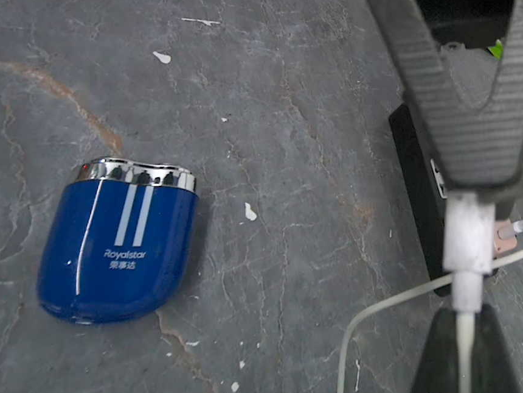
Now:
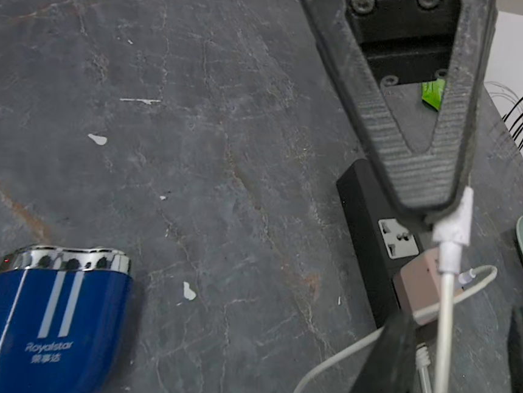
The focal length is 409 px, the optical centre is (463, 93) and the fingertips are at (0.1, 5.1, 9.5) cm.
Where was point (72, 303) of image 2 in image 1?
[144, 216]
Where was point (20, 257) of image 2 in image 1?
[96, 167]
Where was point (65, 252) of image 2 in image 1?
[135, 166]
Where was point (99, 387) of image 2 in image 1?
[171, 294]
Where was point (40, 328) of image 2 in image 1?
[116, 236]
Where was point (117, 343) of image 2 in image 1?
[185, 256]
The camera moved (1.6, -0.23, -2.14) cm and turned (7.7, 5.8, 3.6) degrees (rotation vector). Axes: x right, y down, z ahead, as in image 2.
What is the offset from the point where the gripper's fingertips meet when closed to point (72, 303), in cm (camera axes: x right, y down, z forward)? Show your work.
Same point in image 1: (144, 216)
Lens distortion: small, but non-square pixels can throw off triangulation
Depth by eye ≈ 19.3 cm
Right of the camera ≈ -18.5 cm
Down from the camera ≈ 9.3 cm
Offset = (right, down, depth) - fingertips = (-18.5, 9.3, 19.3) - (0.1, 5.1, 9.5) = (-18.6, 4.2, 9.8) cm
Between the fingers? no
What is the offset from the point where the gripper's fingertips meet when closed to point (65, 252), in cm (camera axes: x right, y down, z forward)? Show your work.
Same point in image 1: (135, 166)
Lens distortion: small, but non-square pixels can throw off triangulation
Depth by eye ≈ 20.5 cm
Right of the camera ≈ -20.0 cm
Down from the camera ≈ 7.5 cm
Offset = (right, down, depth) - fingertips = (-20.0, 7.5, 20.5) - (0.1, 5.1, 9.5) = (-20.1, 2.4, 11.0) cm
Between the fingers? no
